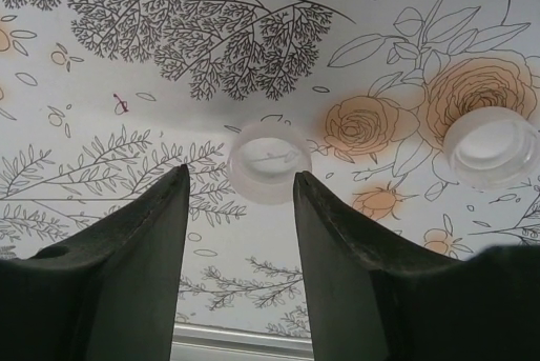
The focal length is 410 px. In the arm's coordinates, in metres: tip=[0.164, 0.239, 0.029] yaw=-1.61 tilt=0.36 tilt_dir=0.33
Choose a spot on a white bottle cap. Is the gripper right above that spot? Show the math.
White bottle cap: pixel (492, 146)
Where the gripper would land: (248, 146)
Error right in the picture ≈ 0.091 m
Error up in the picture ≈ 0.009 m
Picture right, in the arm's axes = (cos(yaw), sin(yaw)) = (cos(-1.61), sin(-1.61)) = (-0.039, -0.999)
Picture up, in the arm's axes = (-sin(yaw), cos(yaw)) = (0.999, -0.039)
Move = error right · picture right + error up · picture up = 0.091 · (-0.039, -0.999) + 0.009 · (0.999, -0.039) = (0.005, -0.091) m
Goal = tip + move = (0.164, 0.239) + (0.005, -0.091) = (0.169, 0.148) m
Distance to move = √(0.005² + (-0.091)²) = 0.091 m
Lined up (within 0.02 m)? 0.091 ≥ 0.02, so no
